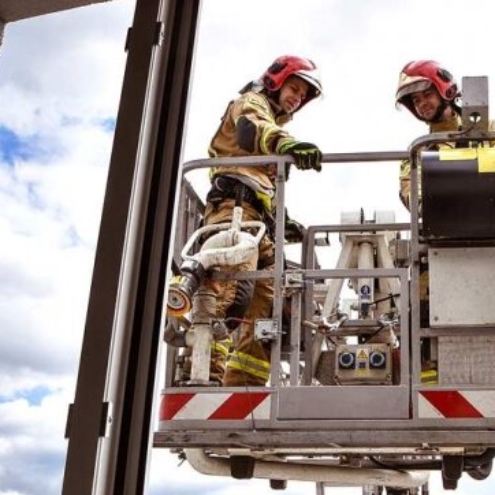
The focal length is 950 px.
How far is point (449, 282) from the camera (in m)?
4.427
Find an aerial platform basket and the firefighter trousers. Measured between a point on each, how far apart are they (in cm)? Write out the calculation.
Aerial platform basket: at (375, 349), depth: about 468.2 cm
Firefighter trousers: at (239, 306), depth: about 487.8 cm
Gap in the image plane: about 72.5 cm
Depth gap = 487.8 - 468.2 = 19.6 cm
Straight-line distance = sqrt(gap in the image plane^2 + depth gap^2) = sqrt(72.5^2 + 19.6^2) = 75.1 cm
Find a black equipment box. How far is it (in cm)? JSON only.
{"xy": [480, 193], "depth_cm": 436.8}
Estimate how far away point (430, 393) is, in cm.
435.4
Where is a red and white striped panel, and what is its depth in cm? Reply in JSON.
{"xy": [480, 404], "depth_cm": 432.1}
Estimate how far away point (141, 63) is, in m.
2.846
